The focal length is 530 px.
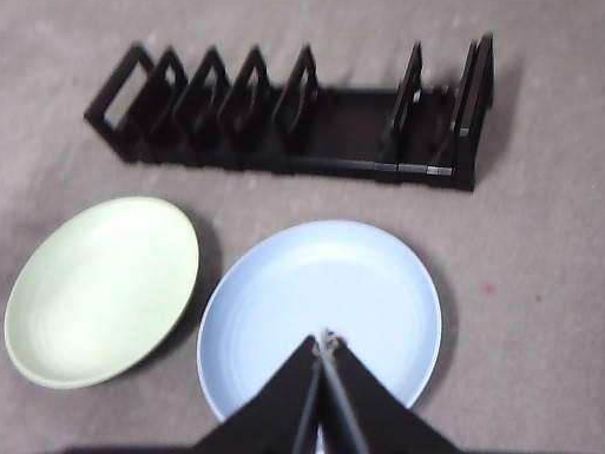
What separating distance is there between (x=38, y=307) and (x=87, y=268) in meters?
0.058

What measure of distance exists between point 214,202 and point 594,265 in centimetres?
36.2

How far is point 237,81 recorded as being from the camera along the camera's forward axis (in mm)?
548

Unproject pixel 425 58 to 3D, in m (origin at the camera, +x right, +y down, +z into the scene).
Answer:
(0.135, -0.185, 0.586)

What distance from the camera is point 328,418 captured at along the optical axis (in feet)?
0.353

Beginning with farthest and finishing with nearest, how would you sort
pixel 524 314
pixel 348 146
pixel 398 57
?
pixel 398 57, pixel 348 146, pixel 524 314

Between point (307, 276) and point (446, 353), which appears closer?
point (446, 353)

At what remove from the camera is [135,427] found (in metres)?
0.448

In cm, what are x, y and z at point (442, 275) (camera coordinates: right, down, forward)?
(11.7, 4.0, 43.8)

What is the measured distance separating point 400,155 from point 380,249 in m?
0.102

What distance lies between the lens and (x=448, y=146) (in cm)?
47.2

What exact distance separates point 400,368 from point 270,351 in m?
0.111

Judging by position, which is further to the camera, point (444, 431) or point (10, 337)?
point (10, 337)

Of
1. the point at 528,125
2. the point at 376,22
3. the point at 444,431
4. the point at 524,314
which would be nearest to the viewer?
the point at 444,431

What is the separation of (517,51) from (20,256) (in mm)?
577

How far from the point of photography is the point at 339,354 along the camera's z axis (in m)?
0.115

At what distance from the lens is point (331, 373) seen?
0.345ft

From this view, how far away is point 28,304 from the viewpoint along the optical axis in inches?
20.97

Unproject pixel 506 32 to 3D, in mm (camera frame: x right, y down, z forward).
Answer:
(218, -208, 568)

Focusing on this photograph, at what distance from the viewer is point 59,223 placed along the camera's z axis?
61.8 centimetres

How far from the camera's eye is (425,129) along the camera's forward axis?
0.520 m

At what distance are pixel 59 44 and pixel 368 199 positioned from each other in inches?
23.67

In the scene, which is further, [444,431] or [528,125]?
[528,125]
